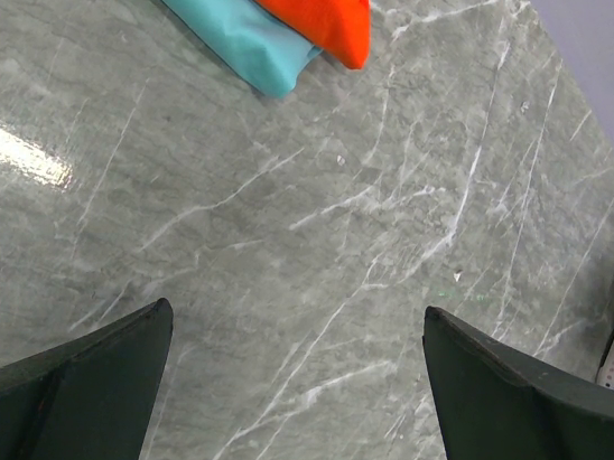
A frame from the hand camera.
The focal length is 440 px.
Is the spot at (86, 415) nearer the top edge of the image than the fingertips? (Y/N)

N

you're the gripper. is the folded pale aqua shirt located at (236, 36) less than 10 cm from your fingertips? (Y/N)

N

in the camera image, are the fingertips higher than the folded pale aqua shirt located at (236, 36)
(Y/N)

N

